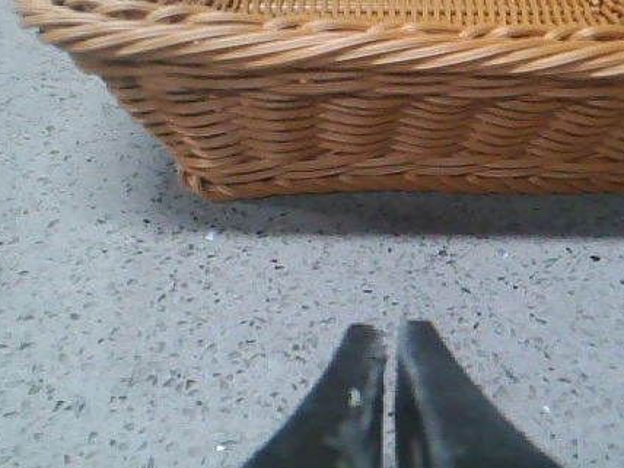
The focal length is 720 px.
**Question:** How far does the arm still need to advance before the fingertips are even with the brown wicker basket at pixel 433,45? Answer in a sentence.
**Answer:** Along the tool axis, the brown wicker basket at pixel 433,45 sits beyond the tool tip by 7.3 centimeters.

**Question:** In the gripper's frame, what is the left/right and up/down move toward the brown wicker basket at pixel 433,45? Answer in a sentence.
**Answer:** You point straight at the brown wicker basket at pixel 433,45 after moving 1.2 centimeters right and 4.7 centimeters up.

